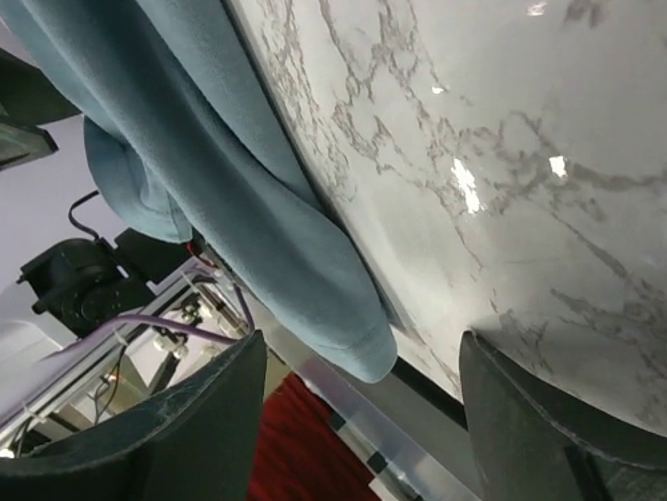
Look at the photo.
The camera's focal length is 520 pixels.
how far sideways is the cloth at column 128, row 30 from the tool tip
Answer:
Looks like 5.5cm left.
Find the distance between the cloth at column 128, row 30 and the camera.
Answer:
It's 12.3cm away.
